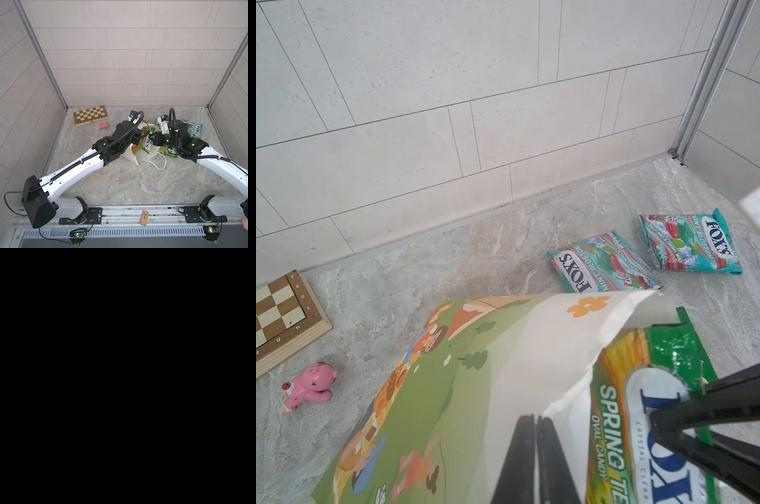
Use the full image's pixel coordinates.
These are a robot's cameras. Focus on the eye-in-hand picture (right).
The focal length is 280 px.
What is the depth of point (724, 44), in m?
0.56
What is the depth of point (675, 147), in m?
0.73
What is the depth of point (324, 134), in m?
0.40
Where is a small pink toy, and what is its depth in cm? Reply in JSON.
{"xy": [309, 387], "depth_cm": 35.5}
